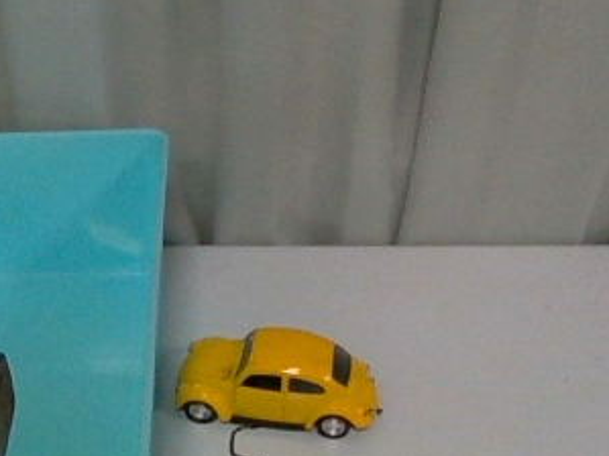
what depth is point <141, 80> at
18.9 inches
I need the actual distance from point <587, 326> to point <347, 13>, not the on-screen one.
9.6 inches
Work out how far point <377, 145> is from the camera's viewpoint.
20.2 inches
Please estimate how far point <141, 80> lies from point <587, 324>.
12.4 inches
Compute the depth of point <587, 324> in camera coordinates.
20.5 inches
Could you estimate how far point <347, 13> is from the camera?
17.9 inches
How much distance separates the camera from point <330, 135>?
20.0 inches
